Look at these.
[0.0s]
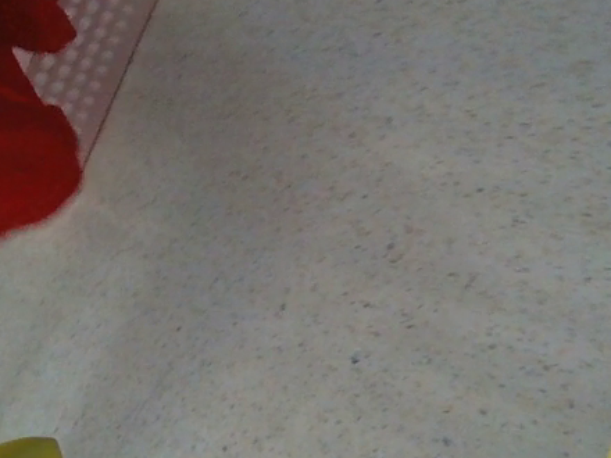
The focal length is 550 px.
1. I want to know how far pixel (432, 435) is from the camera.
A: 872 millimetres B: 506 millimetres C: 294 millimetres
C
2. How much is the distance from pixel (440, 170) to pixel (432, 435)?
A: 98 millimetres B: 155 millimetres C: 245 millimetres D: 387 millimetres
B
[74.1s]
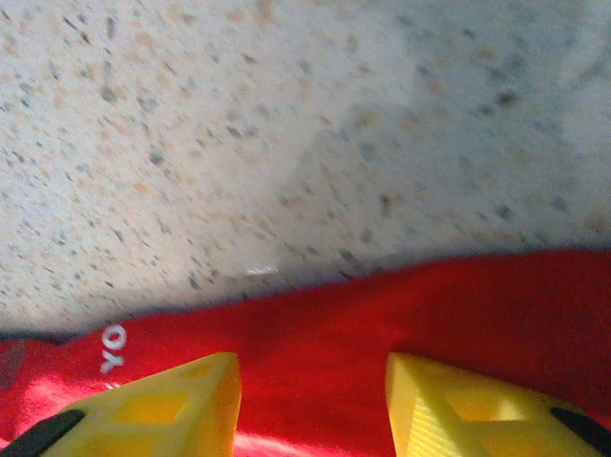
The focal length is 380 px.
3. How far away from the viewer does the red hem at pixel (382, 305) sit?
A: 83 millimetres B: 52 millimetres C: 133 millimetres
A
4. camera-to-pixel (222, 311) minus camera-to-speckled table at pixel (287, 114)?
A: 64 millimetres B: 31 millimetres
B
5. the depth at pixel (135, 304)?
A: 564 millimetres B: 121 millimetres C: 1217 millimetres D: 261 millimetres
B
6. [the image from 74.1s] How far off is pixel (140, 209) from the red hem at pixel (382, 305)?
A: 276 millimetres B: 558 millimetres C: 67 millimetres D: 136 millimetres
C
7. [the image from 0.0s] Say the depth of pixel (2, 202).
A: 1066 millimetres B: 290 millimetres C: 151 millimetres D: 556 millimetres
B
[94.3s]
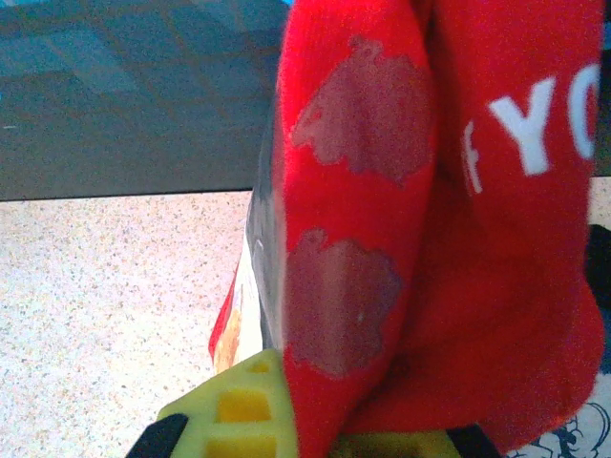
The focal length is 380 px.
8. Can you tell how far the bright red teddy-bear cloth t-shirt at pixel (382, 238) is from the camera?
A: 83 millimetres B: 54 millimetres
B
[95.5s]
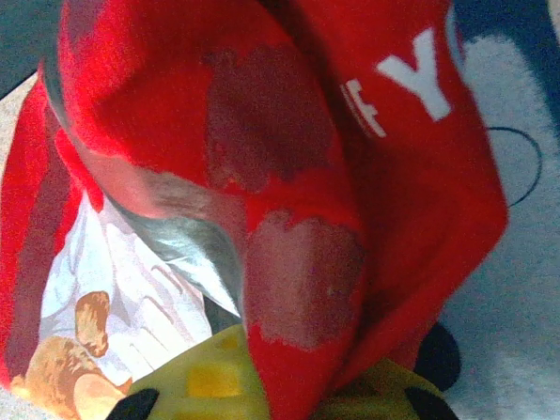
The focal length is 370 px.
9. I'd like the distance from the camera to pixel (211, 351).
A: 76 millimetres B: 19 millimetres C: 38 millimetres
A
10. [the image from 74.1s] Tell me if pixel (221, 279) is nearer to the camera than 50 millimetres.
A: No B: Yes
A
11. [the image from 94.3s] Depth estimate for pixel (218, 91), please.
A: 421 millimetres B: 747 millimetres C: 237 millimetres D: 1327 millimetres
C
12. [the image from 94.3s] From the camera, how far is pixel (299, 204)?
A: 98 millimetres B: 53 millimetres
B
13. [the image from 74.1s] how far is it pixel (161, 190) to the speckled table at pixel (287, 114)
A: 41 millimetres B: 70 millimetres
A
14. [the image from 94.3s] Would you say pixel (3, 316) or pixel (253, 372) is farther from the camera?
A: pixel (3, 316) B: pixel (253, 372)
A
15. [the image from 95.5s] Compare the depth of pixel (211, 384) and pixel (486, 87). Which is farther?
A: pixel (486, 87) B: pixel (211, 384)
A
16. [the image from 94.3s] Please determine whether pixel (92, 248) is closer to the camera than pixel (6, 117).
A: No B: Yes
A
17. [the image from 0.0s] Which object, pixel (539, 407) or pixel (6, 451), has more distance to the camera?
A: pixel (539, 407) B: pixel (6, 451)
A
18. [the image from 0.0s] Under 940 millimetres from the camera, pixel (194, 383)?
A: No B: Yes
B
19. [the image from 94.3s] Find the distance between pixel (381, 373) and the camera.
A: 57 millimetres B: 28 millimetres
A
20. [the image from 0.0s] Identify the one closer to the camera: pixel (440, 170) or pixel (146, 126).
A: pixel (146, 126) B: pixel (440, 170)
B
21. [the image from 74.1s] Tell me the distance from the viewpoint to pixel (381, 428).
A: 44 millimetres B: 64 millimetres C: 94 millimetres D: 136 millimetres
C
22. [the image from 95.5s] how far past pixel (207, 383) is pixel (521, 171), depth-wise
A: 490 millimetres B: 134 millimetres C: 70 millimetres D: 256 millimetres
C
